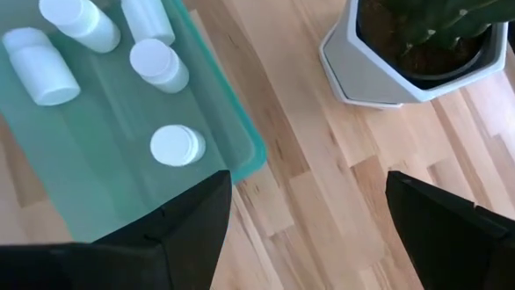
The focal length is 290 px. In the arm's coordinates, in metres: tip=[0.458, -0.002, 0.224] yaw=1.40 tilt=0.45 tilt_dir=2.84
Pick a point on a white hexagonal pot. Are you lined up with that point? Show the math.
White hexagonal pot: at (367, 83)
Spot straight below the gripper: (283, 165)
Offset right in the image ≈ 0.070 m
Offset up in the image ≈ 0.075 m
Image right, in the arm's axes = (cos(yaw), sin(yaw)) = (cos(1.40), sin(1.40)) = (0.170, 0.985)
Image up, in the arm's axes = (-sin(yaw), cos(yaw)) = (-0.985, 0.170)
Move = offset right × image right + offset up × image up = 0.070 × (0.170, 0.985) + 0.075 × (-0.985, 0.170) = (-0.062, 0.082) m
New position = tip + move = (0.458, -0.002) + (-0.062, 0.082) = (0.396, 0.080) m
Length of the move = √((-0.062)² + 0.082²) = 0.103 m
Lined up (within 0.02 m)? 0.103 ≥ 0.02, so no
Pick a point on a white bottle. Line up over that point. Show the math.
White bottle: at (67, 9)
Spot straight below the gripper: (283, 165)
Offset right in the image ≈ -0.198 m
Offset up in the image ≈ 0.140 m
Image right, in the arm's axes = (cos(yaw), sin(yaw)) = (cos(1.40), sin(1.40)) = (0.170, 0.985)
Image up, in the arm's axes = (-sin(yaw), cos(yaw)) = (-0.985, 0.170)
Move = offset right × image right + offset up × image up = -0.198 × (0.170, 0.985) + 0.140 × (-0.985, 0.170) = (-0.172, -0.171) m
New position = tip + move = (0.458, -0.002) + (-0.172, -0.171) = (0.286, -0.173) m
Length of the move = √((-0.172)² + (-0.171)²) = 0.243 m
Lined up to begin with (within 0.02 m)? 0.243 ≥ 0.02, so no
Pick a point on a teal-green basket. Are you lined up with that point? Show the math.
Teal-green basket: at (83, 139)
Spot straight below the gripper: (283, 165)
Offset right in the image ≈ -0.223 m
Offset up in the image ≈ 0.028 m
Image right, in the arm's axes = (cos(yaw), sin(yaw)) = (cos(1.40), sin(1.40)) = (0.170, 0.985)
Image up, in the arm's axes = (-sin(yaw), cos(yaw)) = (-0.985, 0.170)
Move = offset right × image right + offset up × image up = -0.223 × (0.170, 0.985) + 0.028 × (-0.985, 0.170) = (-0.065, -0.215) m
New position = tip + move = (0.458, -0.002) + (-0.065, -0.215) = (0.393, -0.217) m
Length of the move = √((-0.065)² + (-0.215)²) = 0.225 m
Lined up (within 0.02 m)? 0.225 ≥ 0.02, so no
